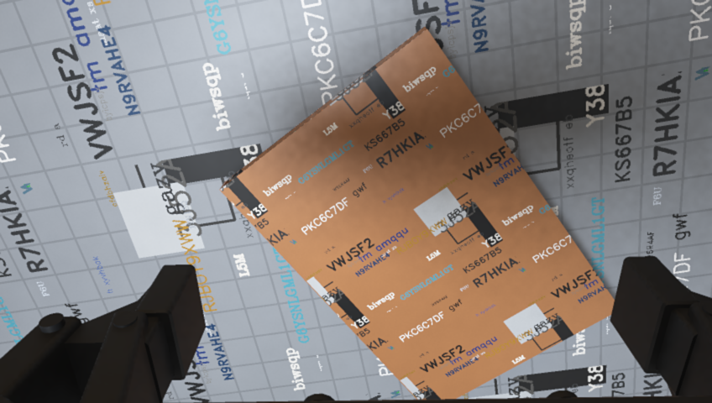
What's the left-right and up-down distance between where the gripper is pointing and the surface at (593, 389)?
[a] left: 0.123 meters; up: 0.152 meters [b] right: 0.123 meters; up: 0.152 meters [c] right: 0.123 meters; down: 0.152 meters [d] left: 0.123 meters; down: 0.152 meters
[c]

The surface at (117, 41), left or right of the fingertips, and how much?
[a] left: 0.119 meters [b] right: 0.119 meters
[a]

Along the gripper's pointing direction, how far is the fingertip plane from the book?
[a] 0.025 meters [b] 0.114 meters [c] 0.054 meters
[b]

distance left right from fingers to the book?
Right: 0.018 meters

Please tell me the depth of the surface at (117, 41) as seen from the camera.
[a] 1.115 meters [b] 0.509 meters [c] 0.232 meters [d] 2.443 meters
[c]

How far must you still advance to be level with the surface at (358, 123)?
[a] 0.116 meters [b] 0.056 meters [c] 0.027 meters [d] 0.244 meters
[a]

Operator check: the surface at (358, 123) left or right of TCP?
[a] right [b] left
[b]

